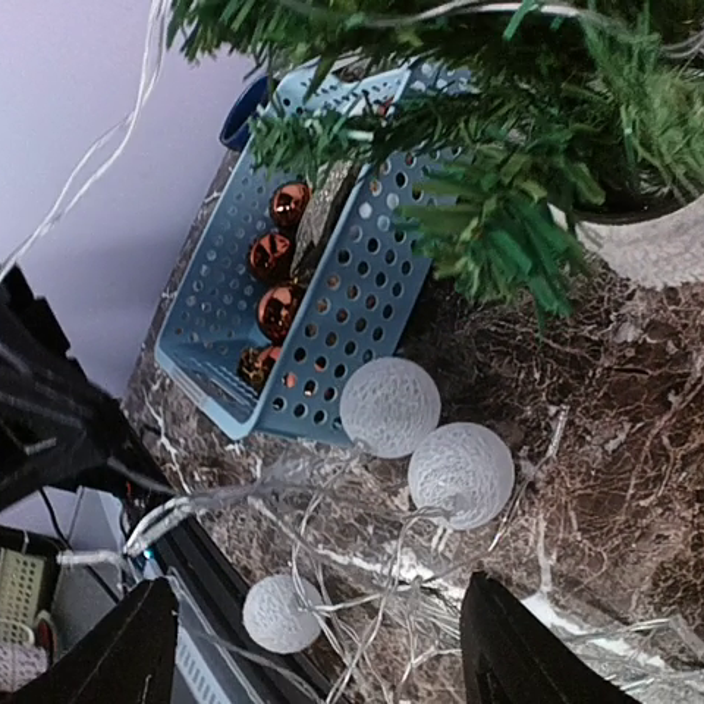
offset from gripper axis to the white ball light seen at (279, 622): 2.3cm left and 16.8cm down.
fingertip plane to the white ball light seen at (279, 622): 10.8cm.
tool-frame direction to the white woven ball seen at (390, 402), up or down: Down.
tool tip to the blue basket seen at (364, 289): 21.5cm.
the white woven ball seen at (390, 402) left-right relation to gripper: Right.
